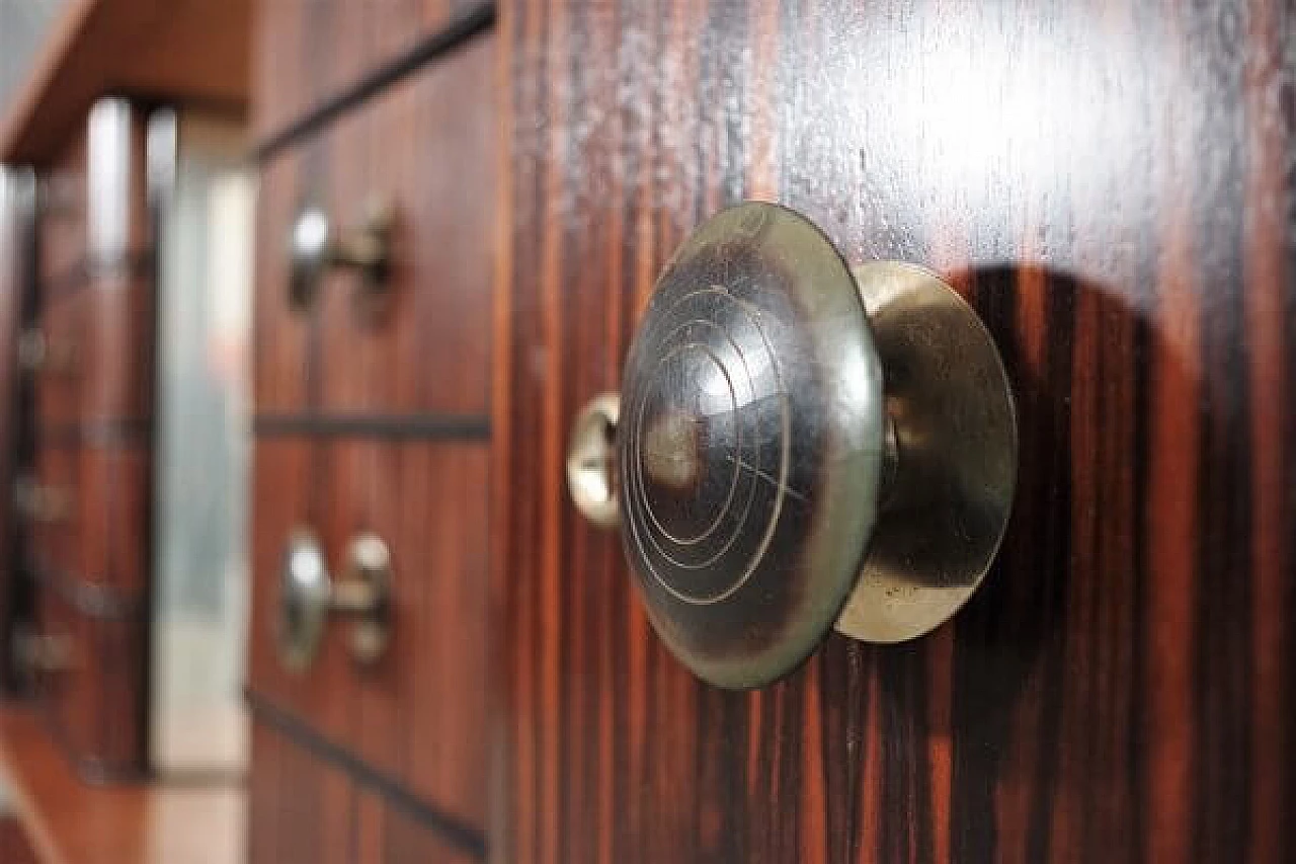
The metal hardware near 801,448 and the surface at 575,293: which one is nearer to the camera?
Answer:
The metal hardware near 801,448
Depth to the surface at 1103,481, please. Measure in millimetres.
Answer:
206mm
I want to know how far the metal hardware near 801,448 is from the surface at 1103,481. Measure in millimetres.
Answer:
28mm
How far from the camera would you say the surface at 865,484 is (millimetres)?
Answer:
202mm
